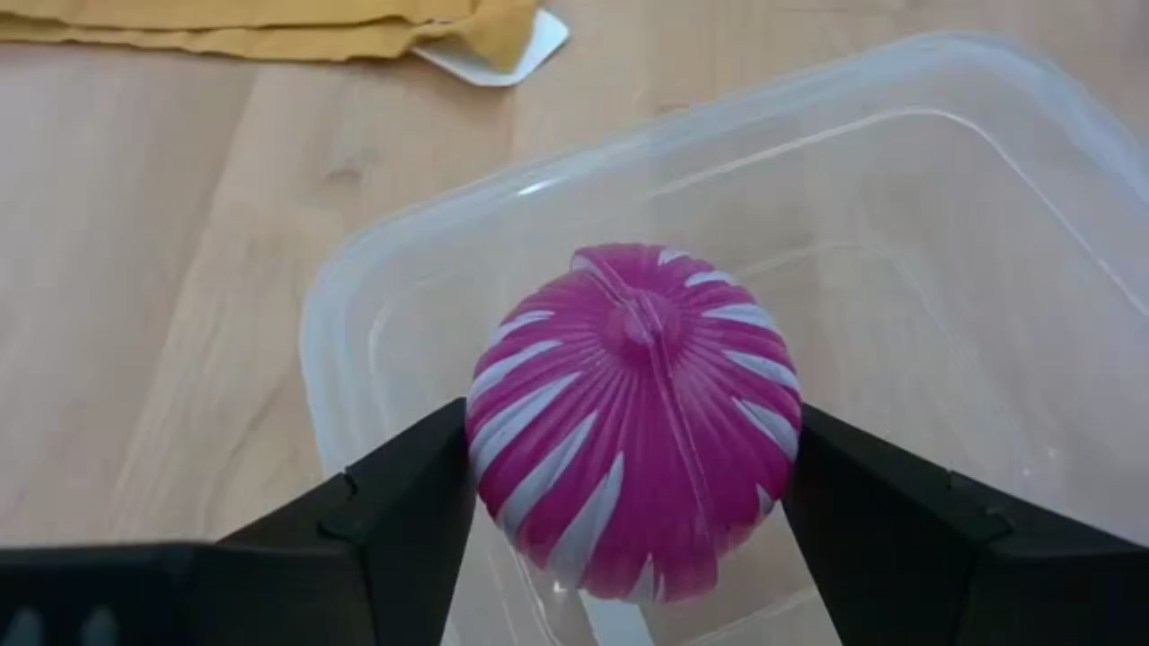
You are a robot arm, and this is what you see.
| the striped magenta fruit - width (millimeters) | 48 |
